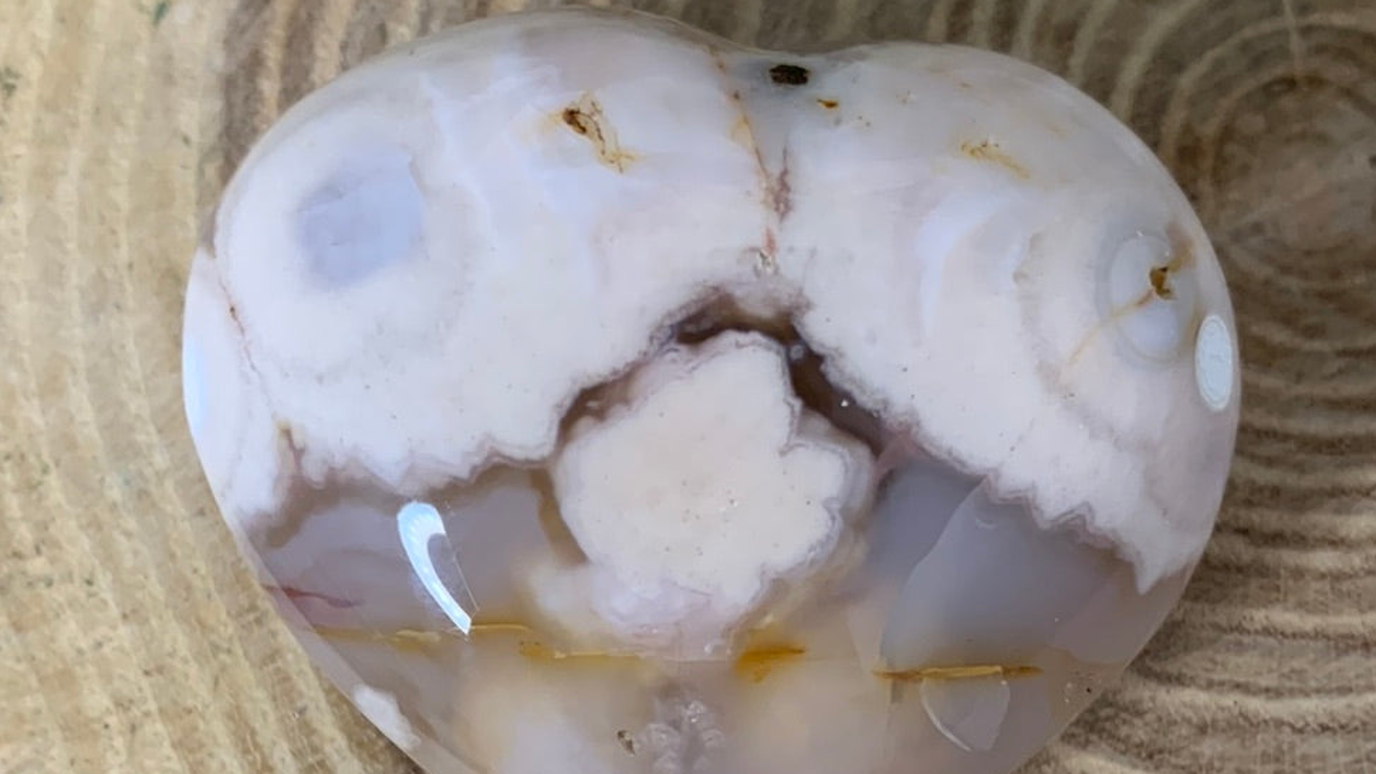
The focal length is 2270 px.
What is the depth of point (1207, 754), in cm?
15.0
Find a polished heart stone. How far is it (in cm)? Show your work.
Position in the image: (713, 432)
Opposite edges: (183, 371), (1220, 486)
Apparent span = √((1220 - 183)² + (486 - 371)²) = 1043 px
Actual span ≈ 6.1 cm
Distance from the camera = focal length · actual span / apparent span = 2270 · 6.1 / 1043 = 13.3 cm
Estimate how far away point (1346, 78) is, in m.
0.15
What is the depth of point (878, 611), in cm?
13.3
